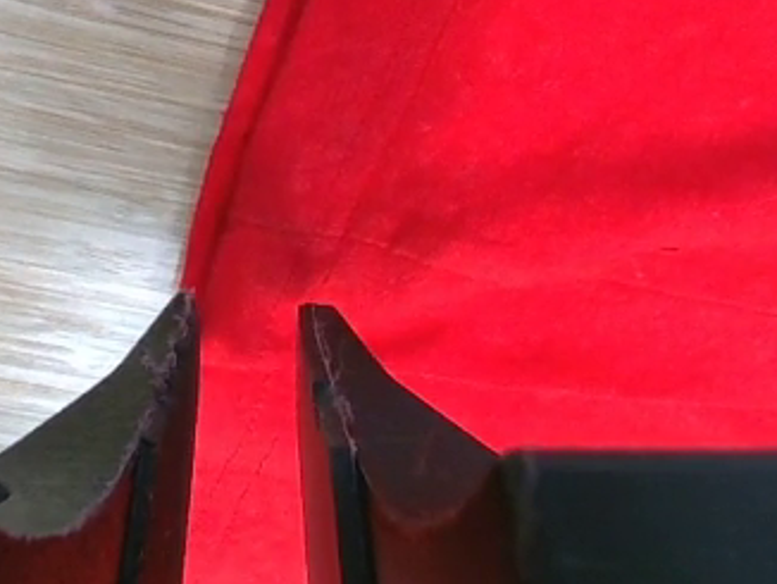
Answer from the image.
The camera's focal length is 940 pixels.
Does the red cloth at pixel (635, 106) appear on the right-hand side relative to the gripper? yes
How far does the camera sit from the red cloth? approx. 155 mm
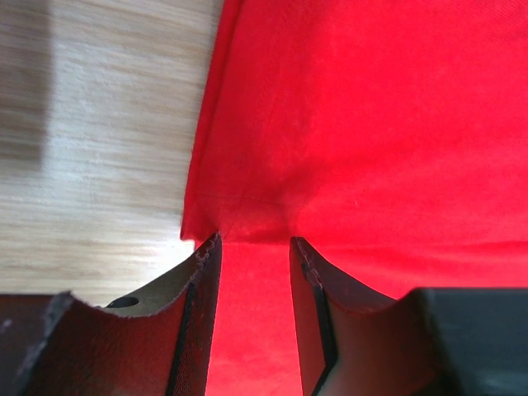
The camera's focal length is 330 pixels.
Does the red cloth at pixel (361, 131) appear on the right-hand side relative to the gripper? yes
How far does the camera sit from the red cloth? approx. 137 mm
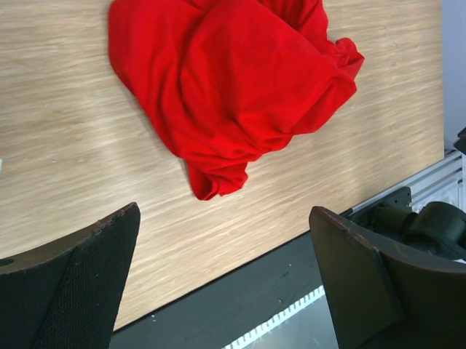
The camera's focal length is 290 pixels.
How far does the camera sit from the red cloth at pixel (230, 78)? approx. 313 mm
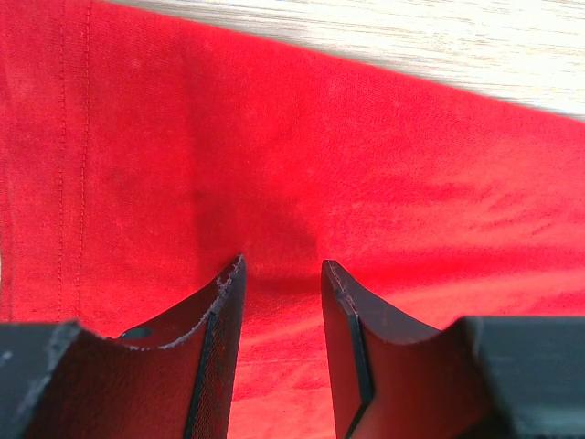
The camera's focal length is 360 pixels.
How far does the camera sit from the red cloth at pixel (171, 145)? approx. 124 mm
